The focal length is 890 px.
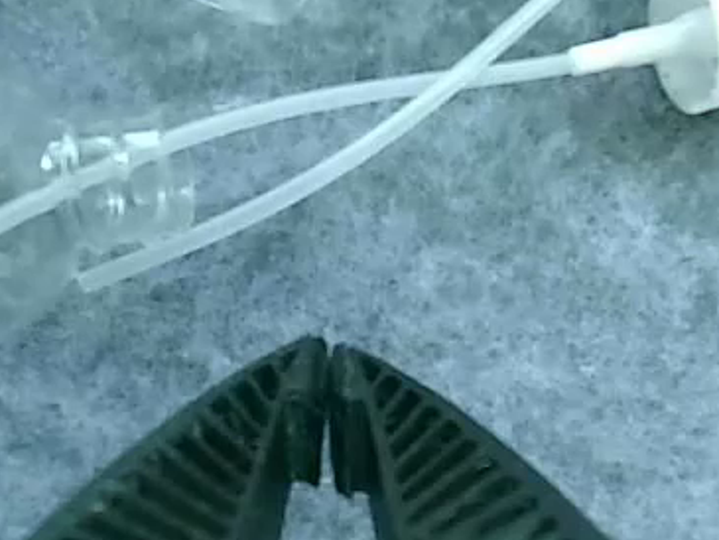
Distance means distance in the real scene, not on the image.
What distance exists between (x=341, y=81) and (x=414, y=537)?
7.6cm

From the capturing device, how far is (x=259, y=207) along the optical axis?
140 mm

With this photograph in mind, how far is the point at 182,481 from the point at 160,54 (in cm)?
7.4

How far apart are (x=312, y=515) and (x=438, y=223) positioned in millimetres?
48

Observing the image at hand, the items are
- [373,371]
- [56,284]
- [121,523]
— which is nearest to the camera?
[121,523]

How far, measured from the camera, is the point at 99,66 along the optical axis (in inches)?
5.64

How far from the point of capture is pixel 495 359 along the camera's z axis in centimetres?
13.7

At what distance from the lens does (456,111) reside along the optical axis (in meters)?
0.140

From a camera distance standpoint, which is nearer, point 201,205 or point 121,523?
point 121,523

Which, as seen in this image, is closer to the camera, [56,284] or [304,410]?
[304,410]

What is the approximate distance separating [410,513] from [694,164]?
0.253 ft

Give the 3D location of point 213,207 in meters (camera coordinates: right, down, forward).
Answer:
(-0.023, -0.010, 0.141)

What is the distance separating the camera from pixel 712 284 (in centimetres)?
13.7

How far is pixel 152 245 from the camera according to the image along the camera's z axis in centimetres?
14.0

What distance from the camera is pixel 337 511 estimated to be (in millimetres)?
137

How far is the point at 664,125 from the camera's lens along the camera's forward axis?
139mm

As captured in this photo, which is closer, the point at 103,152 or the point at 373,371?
the point at 373,371

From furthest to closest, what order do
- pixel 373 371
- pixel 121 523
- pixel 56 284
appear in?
1. pixel 56 284
2. pixel 373 371
3. pixel 121 523

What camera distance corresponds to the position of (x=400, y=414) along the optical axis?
4.40 inches

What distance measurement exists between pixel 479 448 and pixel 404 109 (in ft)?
0.193

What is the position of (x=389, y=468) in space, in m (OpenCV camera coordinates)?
(0.003, 0.022, 0.101)

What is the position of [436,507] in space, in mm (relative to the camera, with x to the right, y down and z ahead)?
(8, 25, 95)

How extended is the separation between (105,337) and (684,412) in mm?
89
